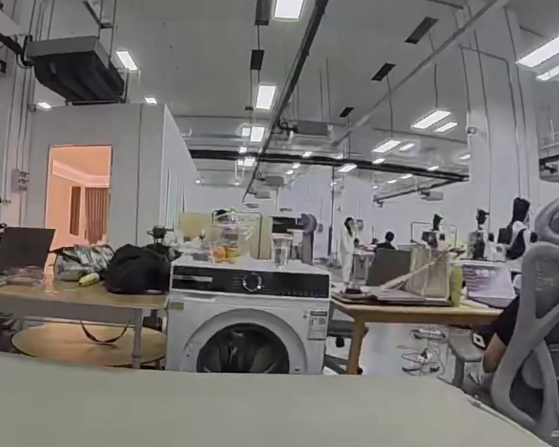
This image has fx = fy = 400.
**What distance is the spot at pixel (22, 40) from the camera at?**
5.00 m

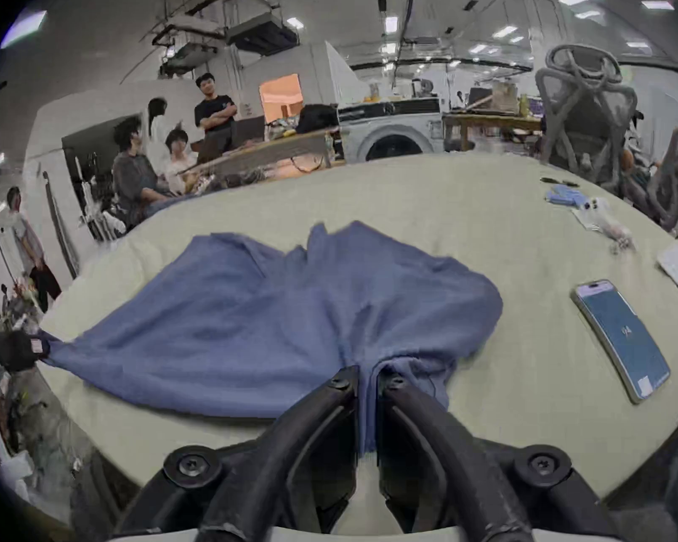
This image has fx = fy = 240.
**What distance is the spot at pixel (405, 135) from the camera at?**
1.18 m

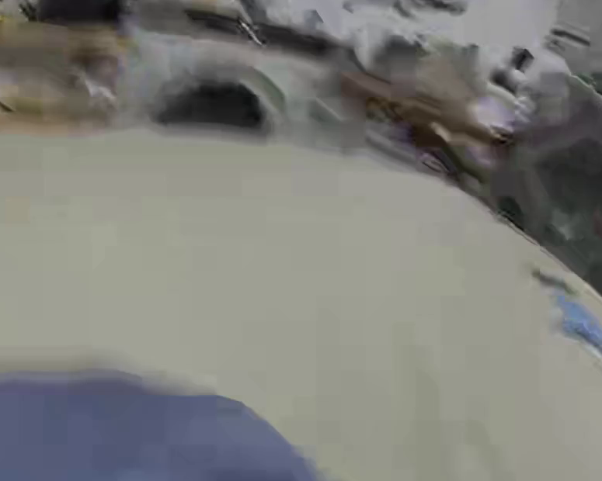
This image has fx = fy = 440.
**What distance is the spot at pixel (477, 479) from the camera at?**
0.23 m

